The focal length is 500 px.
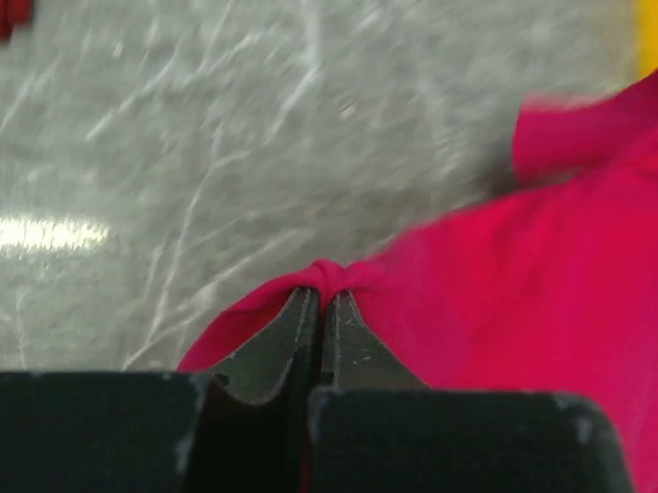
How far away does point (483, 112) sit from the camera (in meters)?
0.472

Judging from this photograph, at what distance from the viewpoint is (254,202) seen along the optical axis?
37.2 cm

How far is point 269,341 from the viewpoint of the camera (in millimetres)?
96

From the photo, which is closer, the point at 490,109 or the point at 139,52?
the point at 139,52

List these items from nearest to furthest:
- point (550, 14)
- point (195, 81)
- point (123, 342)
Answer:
1. point (123, 342)
2. point (195, 81)
3. point (550, 14)

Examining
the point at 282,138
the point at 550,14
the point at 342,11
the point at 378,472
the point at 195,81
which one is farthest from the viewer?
the point at 550,14

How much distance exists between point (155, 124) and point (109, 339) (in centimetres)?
14.9

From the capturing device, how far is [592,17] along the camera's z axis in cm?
55.6

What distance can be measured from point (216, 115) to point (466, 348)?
0.241m

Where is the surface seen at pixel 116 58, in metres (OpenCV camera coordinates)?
(-0.146, -0.130, 0.341)

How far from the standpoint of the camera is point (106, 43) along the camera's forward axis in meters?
0.339

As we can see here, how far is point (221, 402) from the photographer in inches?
1.66

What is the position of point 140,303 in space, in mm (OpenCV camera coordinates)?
(-125, 38, 334)

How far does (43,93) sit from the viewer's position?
0.321 m

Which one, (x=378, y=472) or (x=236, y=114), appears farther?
(x=236, y=114)

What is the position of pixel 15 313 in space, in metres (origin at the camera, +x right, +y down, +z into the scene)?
(-0.190, 0.040, 0.305)

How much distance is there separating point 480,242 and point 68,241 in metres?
0.257

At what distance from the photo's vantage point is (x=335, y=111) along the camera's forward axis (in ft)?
1.333

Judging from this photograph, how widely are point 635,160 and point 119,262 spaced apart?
33.2cm

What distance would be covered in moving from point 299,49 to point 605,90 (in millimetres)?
379

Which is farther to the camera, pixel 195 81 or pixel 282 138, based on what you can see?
pixel 282 138

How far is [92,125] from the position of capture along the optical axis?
1.087 feet

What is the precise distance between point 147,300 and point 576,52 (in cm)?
51.8
